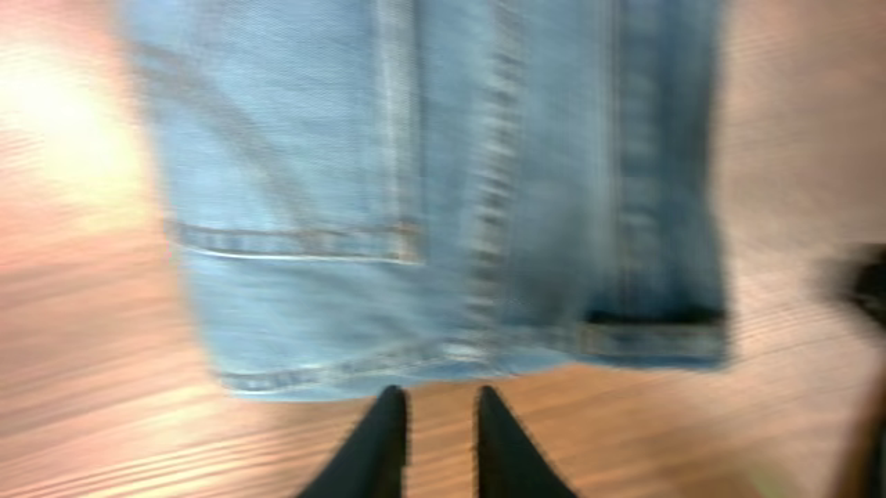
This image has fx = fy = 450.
Which gripper-frame move puts the fingers right at the stitched back pocket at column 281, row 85, in centimetres? Number only. Use signs: + is right and up and forward.

-7, 5, 13

Determine the vertical component, in the gripper camera image, of the denim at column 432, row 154's offset from the gripper's pointing line. Report lengths in centimetres. Number only. Positive means up.

2

How far forward is the denim, measured from the fingertips along where the gripper points, in centimetres? Number only.

14

